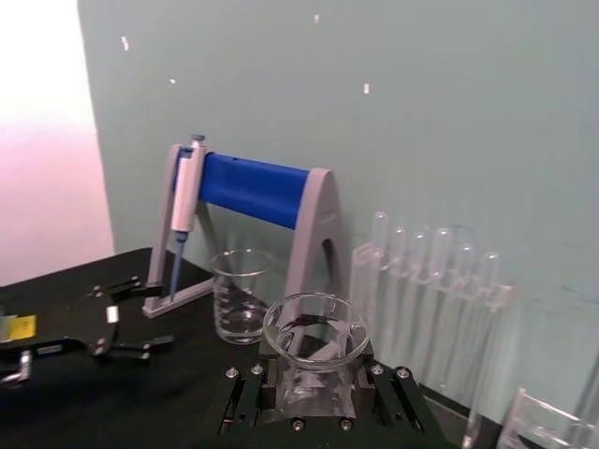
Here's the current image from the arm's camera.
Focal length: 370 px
Can you see whether the point at (x=176, y=369) or the point at (x=393, y=229) is farther from the camera? the point at (x=176, y=369)
Could you work out the distance between the point at (x=393, y=229) and the point at (x=79, y=355)? I need it in mm. approximately 452 millimetres
What's the straight distance from the point at (x=459, y=218) over to the point at (x=409, y=33)? I need it in mm. approximately 204 millimetres
For this image, determine the depth of the point at (x=462, y=43). I need it in mm. approximately 356 millimetres
How far is the point at (x=459, y=218) from me, looking through this camera? I need it in mm. approximately 398 millimetres
